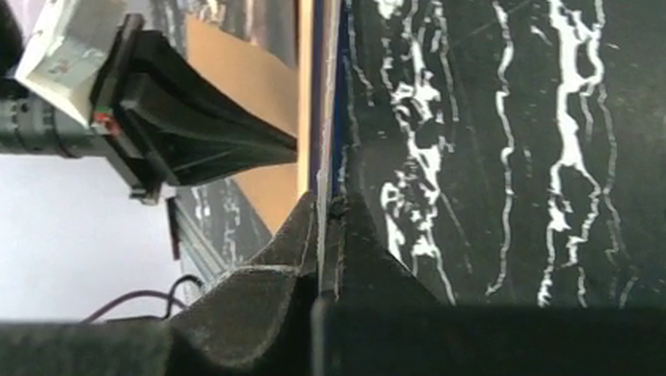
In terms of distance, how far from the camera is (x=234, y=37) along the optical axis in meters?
0.57

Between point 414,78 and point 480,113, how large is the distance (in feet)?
0.18

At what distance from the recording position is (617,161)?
0.23 metres

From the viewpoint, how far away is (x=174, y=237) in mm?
985

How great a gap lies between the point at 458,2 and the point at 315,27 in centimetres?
14.5

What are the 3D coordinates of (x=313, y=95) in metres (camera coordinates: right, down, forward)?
(-0.012, -0.060, 0.444)

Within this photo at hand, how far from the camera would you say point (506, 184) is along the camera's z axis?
0.29 m

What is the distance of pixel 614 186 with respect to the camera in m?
0.24

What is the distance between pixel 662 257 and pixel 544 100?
0.07 meters

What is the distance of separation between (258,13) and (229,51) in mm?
90

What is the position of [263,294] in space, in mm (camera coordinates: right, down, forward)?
(-9, 13, 89)

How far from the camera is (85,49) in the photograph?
0.33 meters

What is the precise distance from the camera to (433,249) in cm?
36.2

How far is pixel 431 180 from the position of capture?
0.35 meters

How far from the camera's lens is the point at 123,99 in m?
0.38

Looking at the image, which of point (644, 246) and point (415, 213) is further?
point (415, 213)

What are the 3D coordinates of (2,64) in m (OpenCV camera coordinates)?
(-0.188, -0.071, 0.395)

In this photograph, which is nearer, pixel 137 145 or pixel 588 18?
pixel 588 18

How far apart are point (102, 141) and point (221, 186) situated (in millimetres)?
318

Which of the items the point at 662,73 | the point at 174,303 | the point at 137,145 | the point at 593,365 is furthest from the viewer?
the point at 174,303

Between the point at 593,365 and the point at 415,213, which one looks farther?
the point at 415,213

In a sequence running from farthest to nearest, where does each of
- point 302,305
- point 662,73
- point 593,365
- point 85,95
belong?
point 85,95
point 662,73
point 302,305
point 593,365

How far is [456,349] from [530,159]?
0.833 ft
